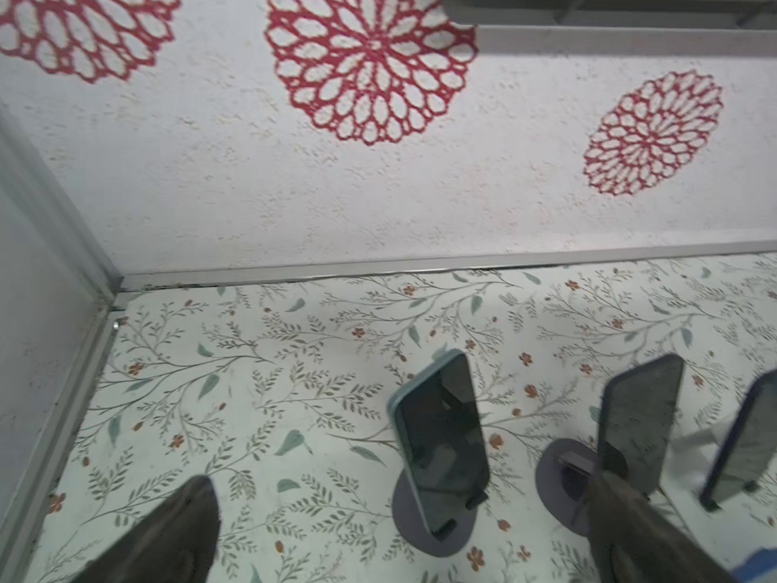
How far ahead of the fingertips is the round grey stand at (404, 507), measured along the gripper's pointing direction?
18.6 cm

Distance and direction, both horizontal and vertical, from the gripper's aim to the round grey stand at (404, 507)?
left: 0.1 cm, down: 27.6 cm

